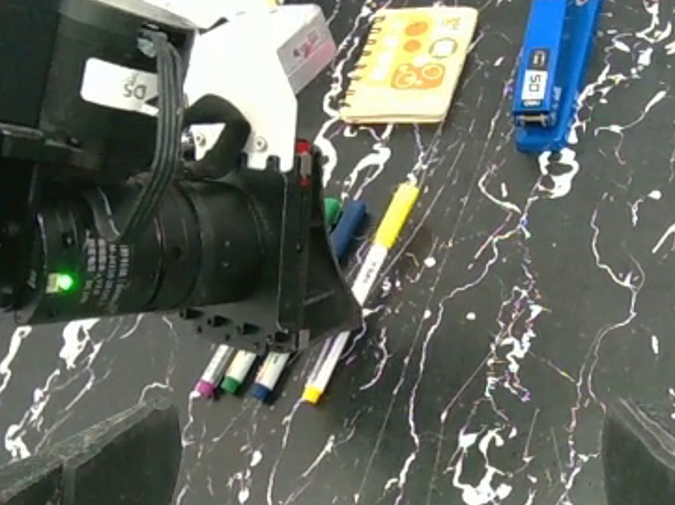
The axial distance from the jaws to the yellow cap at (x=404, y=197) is 0.28 metres.
